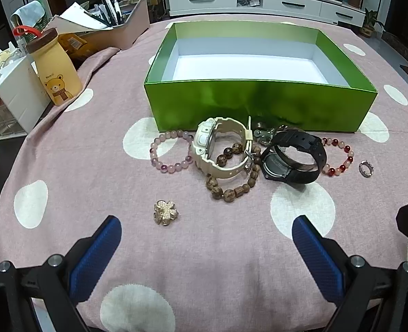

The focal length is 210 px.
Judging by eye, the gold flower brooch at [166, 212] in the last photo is 19 cm from the camera.
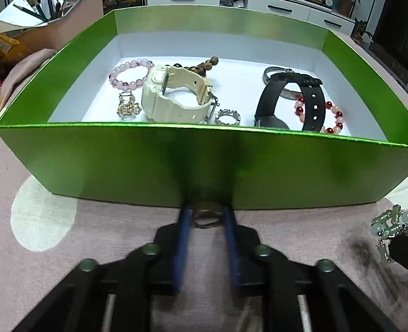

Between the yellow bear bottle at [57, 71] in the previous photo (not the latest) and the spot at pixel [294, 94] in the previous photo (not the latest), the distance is 36 cm.
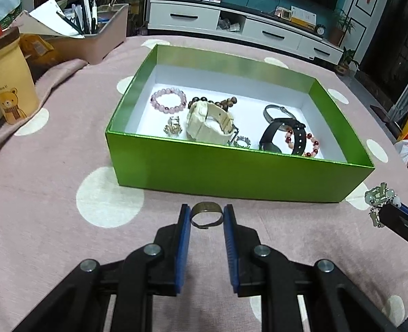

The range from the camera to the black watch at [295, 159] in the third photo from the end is 22 cm.
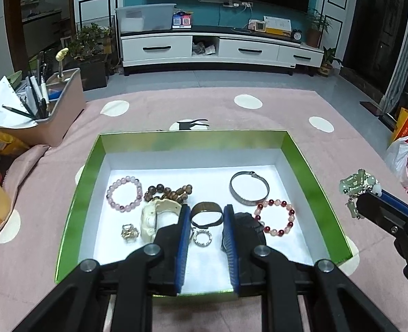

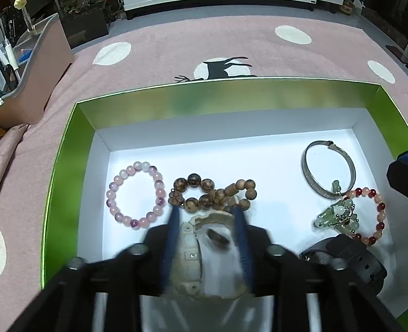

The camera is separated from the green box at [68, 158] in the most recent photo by 12 cm.
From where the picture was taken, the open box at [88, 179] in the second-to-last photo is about 22 cm away.
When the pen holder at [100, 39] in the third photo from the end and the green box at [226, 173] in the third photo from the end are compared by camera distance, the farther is the pen holder.
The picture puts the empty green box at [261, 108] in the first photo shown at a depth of 22 cm.
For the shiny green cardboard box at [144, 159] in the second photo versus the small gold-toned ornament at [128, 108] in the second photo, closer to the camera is the shiny green cardboard box.
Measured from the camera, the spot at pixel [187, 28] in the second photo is 21 cm away.
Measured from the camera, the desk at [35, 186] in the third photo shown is 18 cm away.
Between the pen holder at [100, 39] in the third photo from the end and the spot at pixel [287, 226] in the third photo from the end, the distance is 44 cm.
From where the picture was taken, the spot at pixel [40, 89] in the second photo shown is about 10 cm away.
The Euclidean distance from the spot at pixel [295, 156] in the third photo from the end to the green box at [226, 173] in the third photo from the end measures 6 cm.
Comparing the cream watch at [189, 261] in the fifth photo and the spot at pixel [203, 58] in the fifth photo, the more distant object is the spot at pixel [203, 58] in the fifth photo.
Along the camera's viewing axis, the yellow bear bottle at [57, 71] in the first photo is 27 cm out.
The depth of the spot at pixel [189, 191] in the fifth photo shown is 17 cm.
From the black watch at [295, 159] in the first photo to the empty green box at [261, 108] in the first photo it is 7 cm.
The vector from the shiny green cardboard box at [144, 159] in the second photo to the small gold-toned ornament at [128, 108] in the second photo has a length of 10 cm.
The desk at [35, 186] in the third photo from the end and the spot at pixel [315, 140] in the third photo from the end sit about 39 cm from each other.
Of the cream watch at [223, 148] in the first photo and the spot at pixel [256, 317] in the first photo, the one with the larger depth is the cream watch at [223, 148] in the first photo.
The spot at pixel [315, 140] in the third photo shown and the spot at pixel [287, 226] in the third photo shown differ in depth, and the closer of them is the spot at pixel [287, 226] in the third photo shown.
